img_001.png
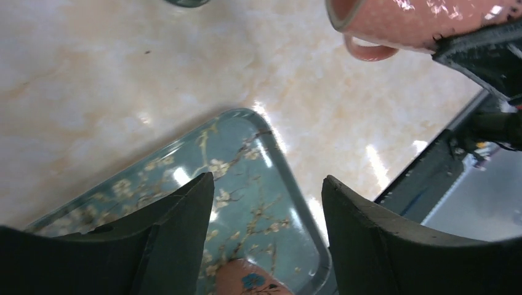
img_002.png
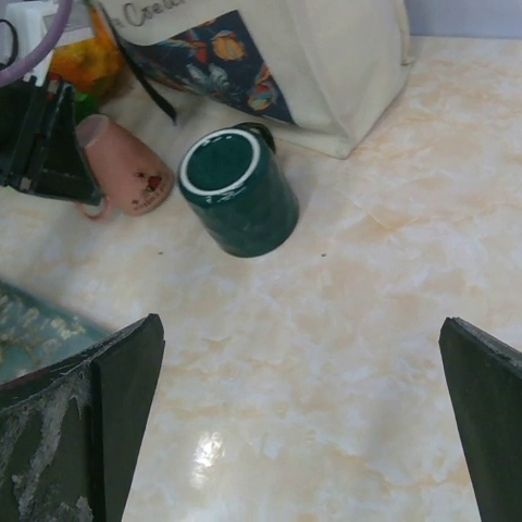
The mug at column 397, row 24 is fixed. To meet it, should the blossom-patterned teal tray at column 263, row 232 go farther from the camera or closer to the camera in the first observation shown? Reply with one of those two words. closer
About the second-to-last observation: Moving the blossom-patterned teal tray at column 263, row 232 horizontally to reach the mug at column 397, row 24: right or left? right
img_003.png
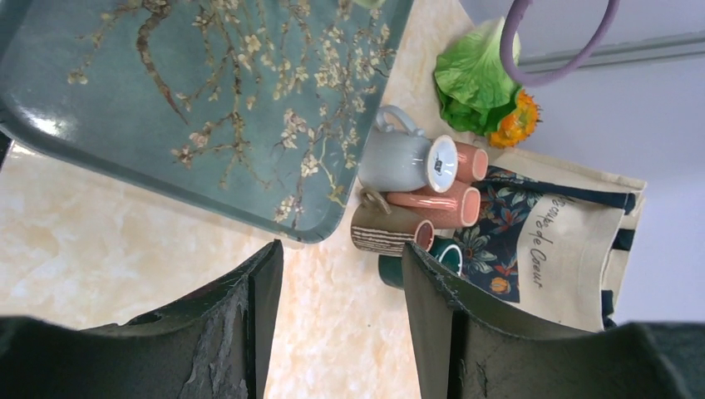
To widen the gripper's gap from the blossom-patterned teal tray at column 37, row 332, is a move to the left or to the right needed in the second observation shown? right
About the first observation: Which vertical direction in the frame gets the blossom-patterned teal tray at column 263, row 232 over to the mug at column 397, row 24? up
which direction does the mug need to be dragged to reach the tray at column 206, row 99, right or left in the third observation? left
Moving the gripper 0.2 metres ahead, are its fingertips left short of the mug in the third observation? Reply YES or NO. NO.
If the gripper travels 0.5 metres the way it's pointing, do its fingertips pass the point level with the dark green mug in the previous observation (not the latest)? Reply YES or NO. YES.
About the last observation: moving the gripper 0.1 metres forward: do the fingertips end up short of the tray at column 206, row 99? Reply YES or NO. YES.
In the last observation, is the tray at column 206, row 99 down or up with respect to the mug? up
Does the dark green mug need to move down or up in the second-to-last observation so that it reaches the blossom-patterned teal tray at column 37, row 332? down
